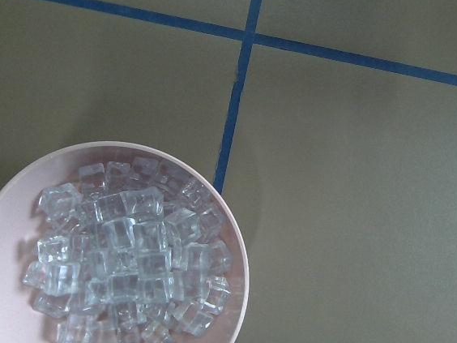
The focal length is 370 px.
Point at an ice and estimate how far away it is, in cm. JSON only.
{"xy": [117, 229], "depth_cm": 30.8}
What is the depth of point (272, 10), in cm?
36.5
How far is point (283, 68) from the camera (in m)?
0.37
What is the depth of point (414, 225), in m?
0.37
